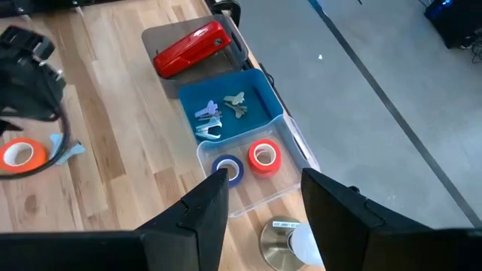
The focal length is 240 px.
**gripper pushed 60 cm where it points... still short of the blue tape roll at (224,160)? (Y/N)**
N

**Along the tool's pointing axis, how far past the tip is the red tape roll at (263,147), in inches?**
approx. 13.4 in

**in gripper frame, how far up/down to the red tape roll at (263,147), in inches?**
down 5.3 in

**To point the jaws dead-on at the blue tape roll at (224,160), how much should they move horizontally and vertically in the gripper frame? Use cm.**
left 5.2 cm and down 15.6 cm

